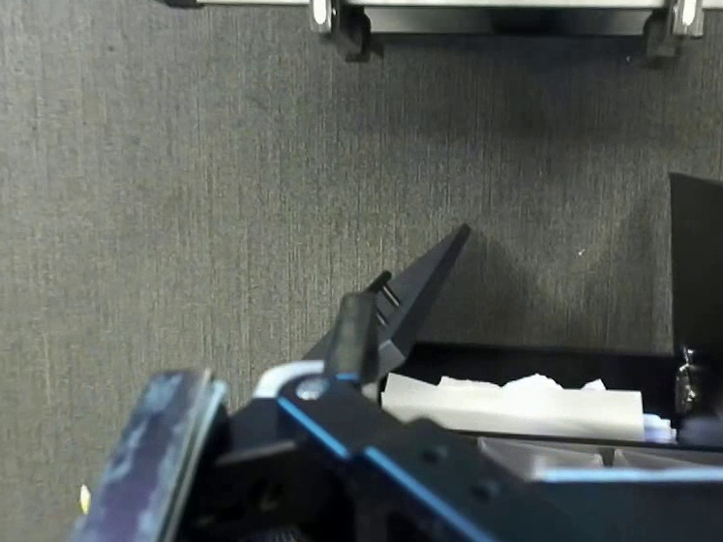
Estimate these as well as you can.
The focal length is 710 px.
Which is at a greater distance from the camera, the spot at (x=84, y=181) or the spot at (x=659, y=189)? Tell me briefly.

The spot at (x=84, y=181) lies farther out.

What distance separates the spot at (x=302, y=318) from the camera? Tell me briefly.

Around 138.9cm.

Does the spot at (x=642, y=286) or the spot at (x=538, y=491) sit farther from the camera? Tell me briefly.

The spot at (x=642, y=286) is farther.

What's the z-distance of the spot at (x=691, y=426) from the camera? Tell me briefly.

That's 97.4cm.

I want to know how far the spot at (x=659, y=189) is from the spot at (x=296, y=434). Tell me briefly.

The distance is about 119.4cm.

